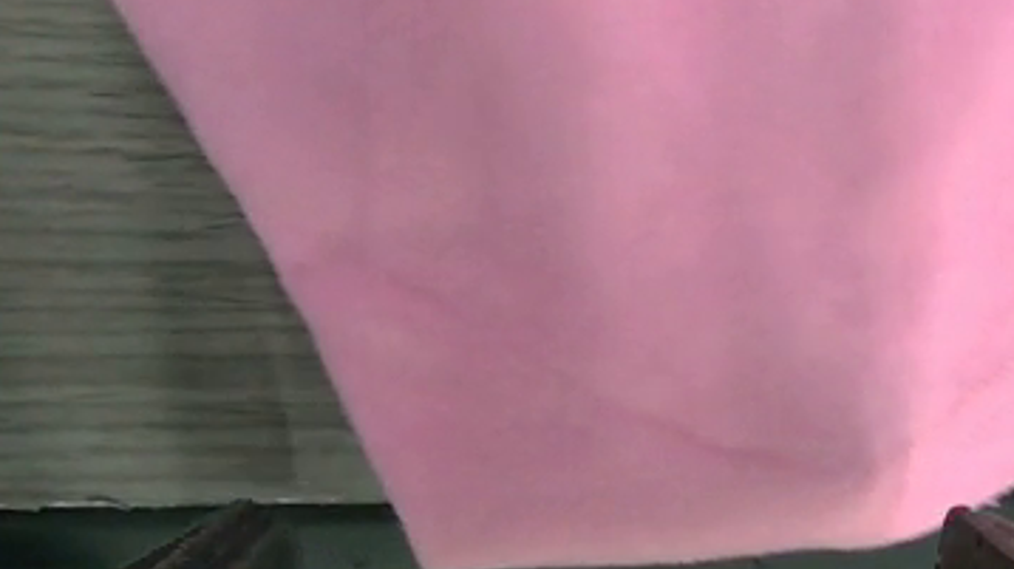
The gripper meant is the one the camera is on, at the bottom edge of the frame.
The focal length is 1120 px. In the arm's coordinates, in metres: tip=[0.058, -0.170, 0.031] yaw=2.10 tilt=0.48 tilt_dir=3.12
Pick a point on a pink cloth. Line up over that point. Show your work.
Pink cloth: at (746, 131)
Spot straight below the gripper: (581, 472)
Gap right in the image ≈ 0.024 m
Gap up in the image ≈ 0.049 m
Image right, in the arm's axes = (cos(yaw), sin(yaw)) = (cos(2.10), sin(2.10)) = (-0.505, 0.863)
Image up, in the arm's axes = (-sin(yaw), cos(yaw)) = (-0.863, -0.505)
Move = gap right × image right + gap up × image up = 0.024 × (-0.505, 0.863) + 0.049 × (-0.863, -0.505) = (-0.054, -0.004) m
Goal = tip + move = (0.058, -0.170) + (-0.054, -0.004) = (0.004, -0.174) m
Length of the move = √((-0.054)² + (-0.004)²) = 0.054 m
Lined up to begin with (within 0.02 m)? 0.054 ≥ 0.02, so no
